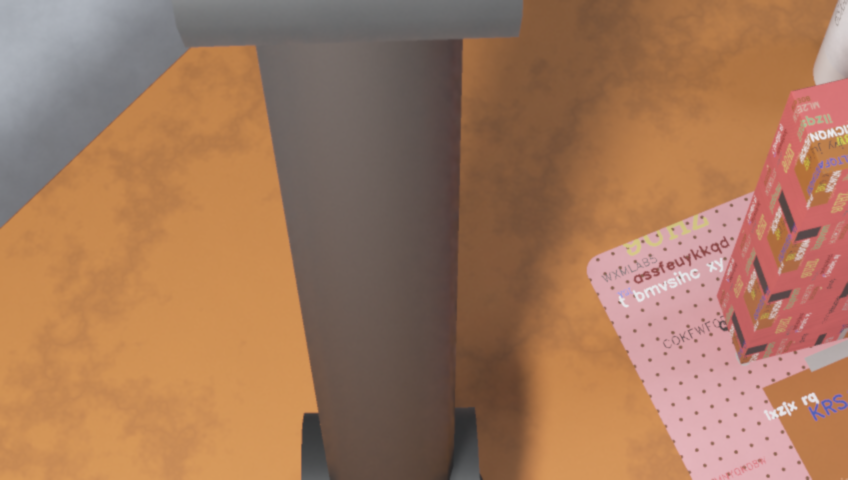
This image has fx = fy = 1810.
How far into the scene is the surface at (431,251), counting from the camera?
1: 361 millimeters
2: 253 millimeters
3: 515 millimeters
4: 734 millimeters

4

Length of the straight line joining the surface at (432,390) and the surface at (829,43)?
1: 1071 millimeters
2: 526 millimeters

2

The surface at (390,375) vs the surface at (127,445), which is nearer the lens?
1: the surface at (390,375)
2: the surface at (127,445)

1

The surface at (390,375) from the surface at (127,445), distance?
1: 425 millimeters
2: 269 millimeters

1

